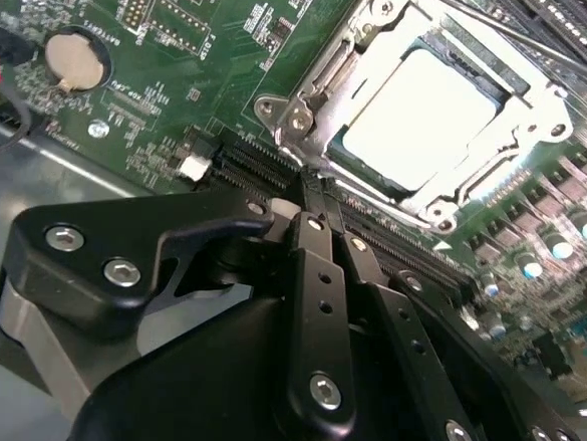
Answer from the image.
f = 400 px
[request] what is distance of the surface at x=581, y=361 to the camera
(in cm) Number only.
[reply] 21.0
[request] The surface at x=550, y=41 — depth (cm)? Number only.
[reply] 13.0
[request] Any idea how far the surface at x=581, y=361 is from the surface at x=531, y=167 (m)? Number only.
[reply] 0.121
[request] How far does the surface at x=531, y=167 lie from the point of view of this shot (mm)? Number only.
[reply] 159
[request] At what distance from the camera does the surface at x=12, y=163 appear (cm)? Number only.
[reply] 14.8
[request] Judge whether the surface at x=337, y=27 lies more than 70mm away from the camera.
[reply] Yes.
